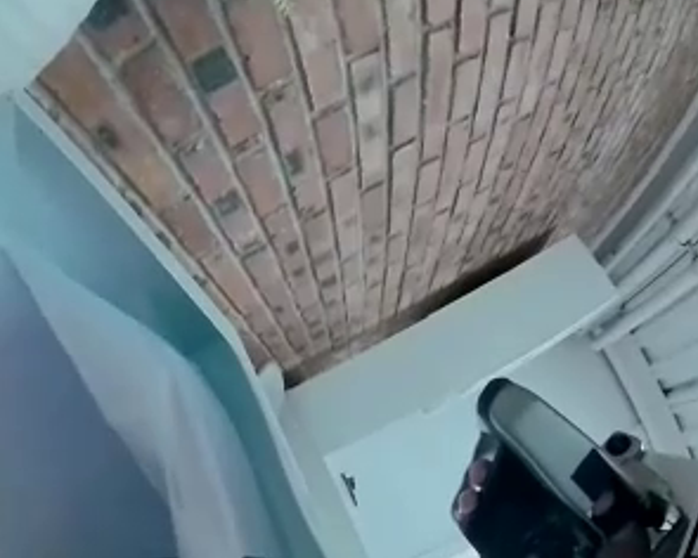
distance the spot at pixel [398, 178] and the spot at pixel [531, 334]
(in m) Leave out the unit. 0.818
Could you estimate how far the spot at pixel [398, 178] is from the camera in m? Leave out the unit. 0.703
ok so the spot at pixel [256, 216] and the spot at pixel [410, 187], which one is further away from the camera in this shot spot at pixel [410, 187]
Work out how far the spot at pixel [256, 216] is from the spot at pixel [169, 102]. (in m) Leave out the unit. 0.239
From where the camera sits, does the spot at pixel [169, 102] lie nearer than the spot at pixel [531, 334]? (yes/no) yes
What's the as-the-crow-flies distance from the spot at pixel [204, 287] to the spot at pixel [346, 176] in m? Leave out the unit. 0.312
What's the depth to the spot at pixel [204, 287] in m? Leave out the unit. 0.622
